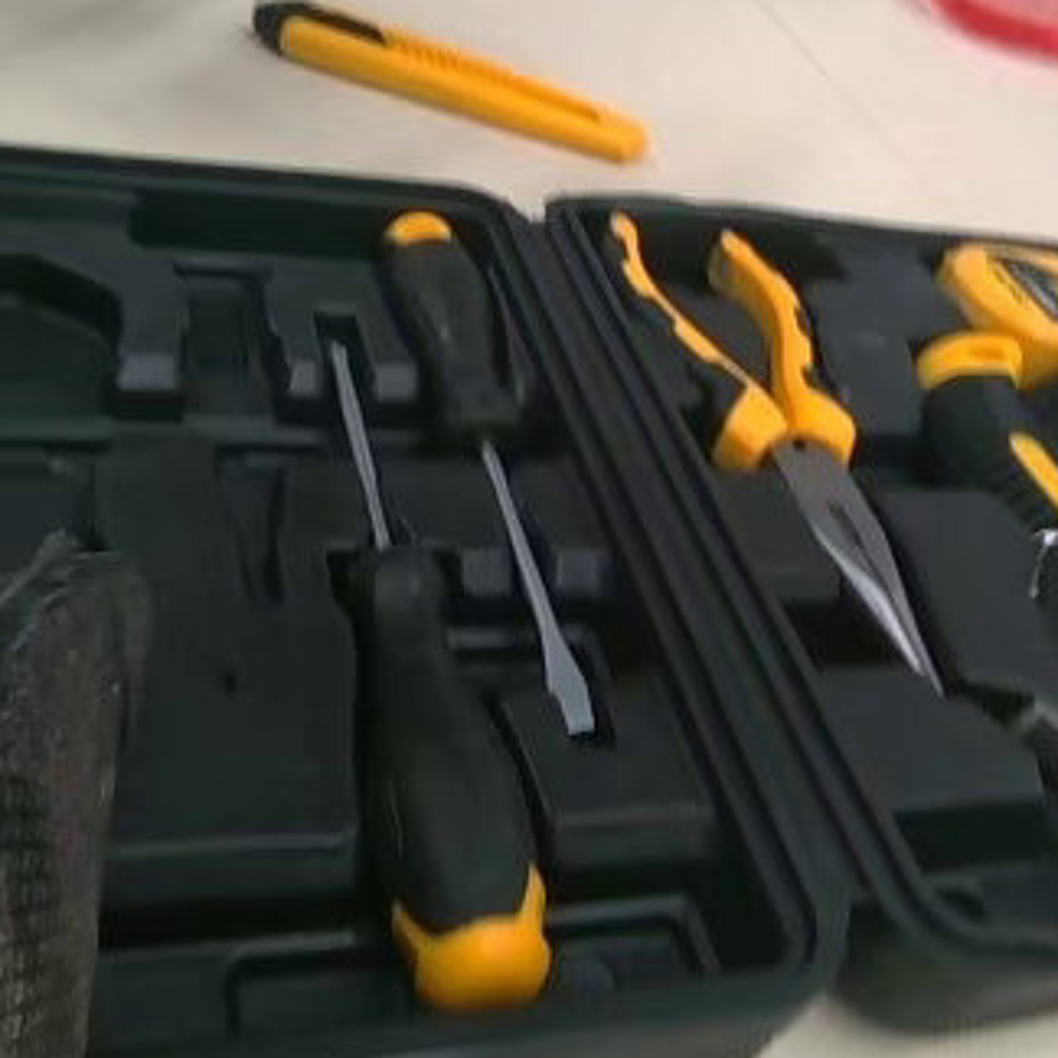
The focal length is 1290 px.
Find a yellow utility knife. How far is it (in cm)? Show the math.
Position in the image: (452, 80)
Edges: (257, 19), (649, 142)
Span in pixels = sqrt((649 - 257)^2 + (142 - 19)^2) = 411 px
Actual span ≈ 14.6 cm
Distance = focal length * actual span / span in pixels = 1290 * 14.6 / 411 = 45.8 cm
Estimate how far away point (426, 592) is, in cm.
23.2
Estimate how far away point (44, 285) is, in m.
0.293
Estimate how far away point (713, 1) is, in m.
0.619
